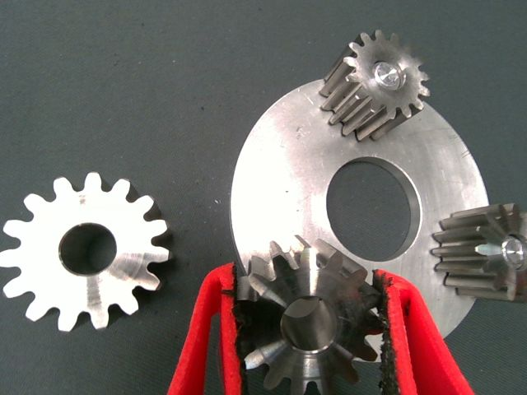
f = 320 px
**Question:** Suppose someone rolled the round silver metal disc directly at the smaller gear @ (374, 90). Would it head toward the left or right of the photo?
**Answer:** right

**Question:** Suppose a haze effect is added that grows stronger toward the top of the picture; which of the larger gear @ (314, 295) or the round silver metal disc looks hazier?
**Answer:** the round silver metal disc

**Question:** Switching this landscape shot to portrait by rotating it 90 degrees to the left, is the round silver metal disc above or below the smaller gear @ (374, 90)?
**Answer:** below

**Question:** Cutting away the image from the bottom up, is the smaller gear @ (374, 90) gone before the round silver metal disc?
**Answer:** no

